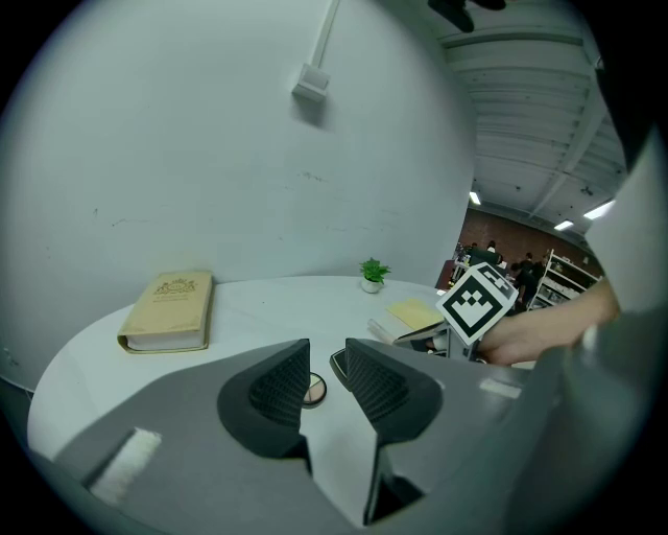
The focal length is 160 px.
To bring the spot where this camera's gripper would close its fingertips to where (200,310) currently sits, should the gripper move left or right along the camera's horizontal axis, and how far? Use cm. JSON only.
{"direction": "left", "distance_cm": 23.6}

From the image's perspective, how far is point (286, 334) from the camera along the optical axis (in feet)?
0.937

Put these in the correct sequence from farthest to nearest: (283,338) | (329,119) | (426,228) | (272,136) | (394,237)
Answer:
(426,228)
(394,237)
(329,119)
(272,136)
(283,338)

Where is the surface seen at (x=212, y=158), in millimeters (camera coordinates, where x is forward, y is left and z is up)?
(270, 272, 248)

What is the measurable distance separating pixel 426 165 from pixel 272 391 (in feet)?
3.464

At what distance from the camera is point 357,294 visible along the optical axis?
0.477 metres

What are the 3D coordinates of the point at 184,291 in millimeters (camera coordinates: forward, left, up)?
(257, 306, -54)

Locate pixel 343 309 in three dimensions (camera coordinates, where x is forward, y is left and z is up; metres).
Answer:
(0.393, -0.035, -0.115)

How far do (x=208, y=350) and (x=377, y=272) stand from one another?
18.02 inches

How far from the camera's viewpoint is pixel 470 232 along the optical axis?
4.149 meters

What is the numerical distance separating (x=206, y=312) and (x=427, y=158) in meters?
1.134

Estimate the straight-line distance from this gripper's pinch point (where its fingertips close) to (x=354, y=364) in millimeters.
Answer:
21

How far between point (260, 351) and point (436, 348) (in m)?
0.213

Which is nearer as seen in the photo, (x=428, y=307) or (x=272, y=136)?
(x=272, y=136)

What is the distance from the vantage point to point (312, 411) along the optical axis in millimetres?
164

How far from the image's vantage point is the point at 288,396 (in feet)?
0.260

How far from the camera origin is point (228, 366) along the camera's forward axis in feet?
0.209

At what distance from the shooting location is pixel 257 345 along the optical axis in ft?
0.811

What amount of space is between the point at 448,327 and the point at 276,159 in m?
0.492

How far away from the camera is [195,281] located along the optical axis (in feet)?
0.977

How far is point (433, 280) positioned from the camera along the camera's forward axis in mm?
1453

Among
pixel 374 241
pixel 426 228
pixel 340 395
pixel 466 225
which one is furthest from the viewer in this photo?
pixel 466 225

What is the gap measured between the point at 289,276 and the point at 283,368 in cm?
44.6

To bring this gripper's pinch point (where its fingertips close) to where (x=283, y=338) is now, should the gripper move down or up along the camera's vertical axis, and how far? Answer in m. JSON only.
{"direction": "down", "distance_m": 0.085}

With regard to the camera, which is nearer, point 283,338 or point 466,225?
point 283,338

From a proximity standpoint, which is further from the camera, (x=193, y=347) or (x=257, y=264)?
(x=257, y=264)

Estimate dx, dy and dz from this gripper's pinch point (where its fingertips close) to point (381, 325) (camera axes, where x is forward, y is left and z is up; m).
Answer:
(0.245, -0.116, -0.092)
